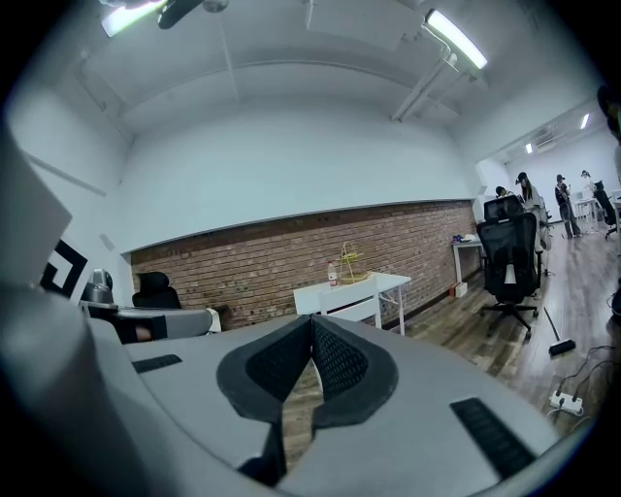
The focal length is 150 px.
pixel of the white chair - [352, 306]
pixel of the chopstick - not in view
